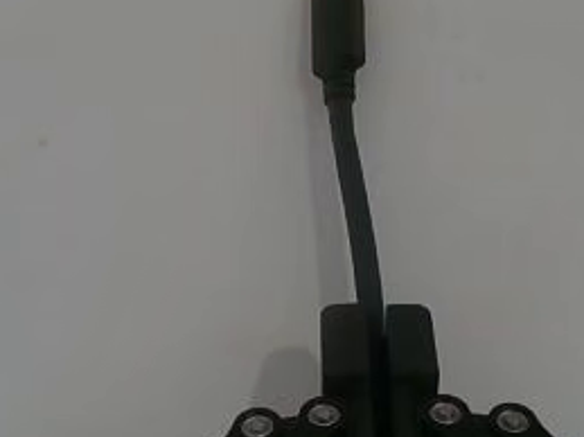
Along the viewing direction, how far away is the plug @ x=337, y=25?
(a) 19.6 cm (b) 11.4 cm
(a)
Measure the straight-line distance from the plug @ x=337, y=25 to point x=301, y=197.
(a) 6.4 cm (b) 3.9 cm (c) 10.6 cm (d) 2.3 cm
(b)
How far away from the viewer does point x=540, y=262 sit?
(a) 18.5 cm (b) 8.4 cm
(a)
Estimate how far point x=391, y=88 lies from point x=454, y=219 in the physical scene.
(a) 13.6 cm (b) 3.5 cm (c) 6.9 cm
(b)
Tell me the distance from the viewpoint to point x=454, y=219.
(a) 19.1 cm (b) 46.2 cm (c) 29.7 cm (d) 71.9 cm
(a)
